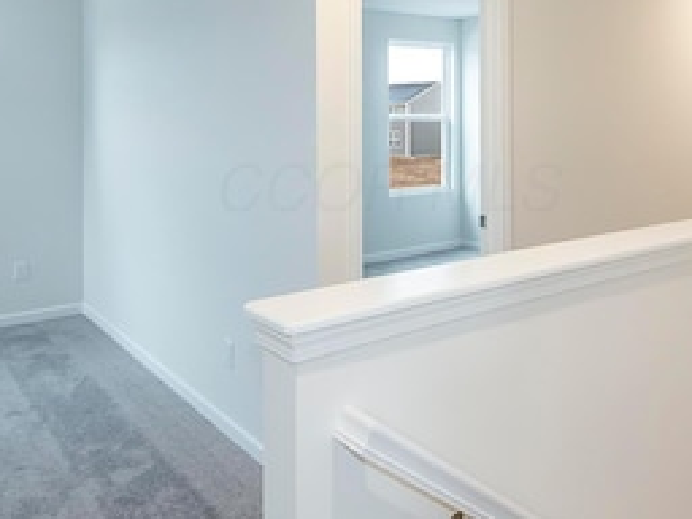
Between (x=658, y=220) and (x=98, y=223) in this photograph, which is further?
(x=98, y=223)

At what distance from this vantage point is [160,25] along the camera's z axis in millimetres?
4436

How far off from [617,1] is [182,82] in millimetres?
2568

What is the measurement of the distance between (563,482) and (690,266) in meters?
0.80

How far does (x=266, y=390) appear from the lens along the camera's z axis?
4.70ft

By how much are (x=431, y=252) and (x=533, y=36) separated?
4.57 metres

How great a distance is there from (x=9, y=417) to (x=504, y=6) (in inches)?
135

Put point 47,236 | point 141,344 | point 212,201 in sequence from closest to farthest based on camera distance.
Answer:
point 212,201 < point 141,344 < point 47,236

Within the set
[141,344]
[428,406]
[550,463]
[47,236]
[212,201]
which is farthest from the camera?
[47,236]

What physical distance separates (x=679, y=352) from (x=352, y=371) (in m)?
1.30

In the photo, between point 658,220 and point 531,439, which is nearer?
point 531,439

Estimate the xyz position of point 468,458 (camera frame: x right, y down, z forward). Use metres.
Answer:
(0.28, 0.43, 1.68)

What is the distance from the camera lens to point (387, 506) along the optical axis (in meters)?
1.48

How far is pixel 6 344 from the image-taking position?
546 centimetres

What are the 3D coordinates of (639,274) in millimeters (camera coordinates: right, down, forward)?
(834, 37, 2048)

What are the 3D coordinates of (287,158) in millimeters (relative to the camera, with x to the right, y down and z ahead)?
(-247, -455, 3218)

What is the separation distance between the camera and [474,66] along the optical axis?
25.7ft

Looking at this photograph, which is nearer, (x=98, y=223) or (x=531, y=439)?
(x=531, y=439)

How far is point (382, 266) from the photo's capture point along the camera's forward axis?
7.54 m

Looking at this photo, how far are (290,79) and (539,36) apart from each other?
144 centimetres

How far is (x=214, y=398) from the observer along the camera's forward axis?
4071mm

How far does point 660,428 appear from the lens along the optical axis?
7.27 feet

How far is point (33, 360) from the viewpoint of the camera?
5117 mm
